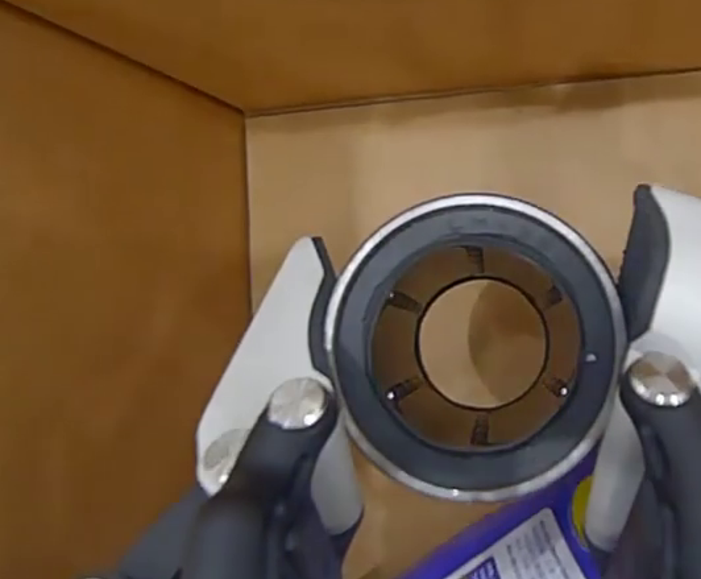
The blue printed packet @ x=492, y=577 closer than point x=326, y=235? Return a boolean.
True
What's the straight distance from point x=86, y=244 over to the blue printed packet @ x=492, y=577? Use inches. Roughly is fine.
Looks like 5 inches.
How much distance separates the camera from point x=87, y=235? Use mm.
Roughly 169 millimetres.
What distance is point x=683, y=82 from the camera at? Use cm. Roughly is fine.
Its depth is about 18 centimetres.
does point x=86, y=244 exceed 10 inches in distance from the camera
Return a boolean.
False
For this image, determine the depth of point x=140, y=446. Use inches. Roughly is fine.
I'd say 7 inches.
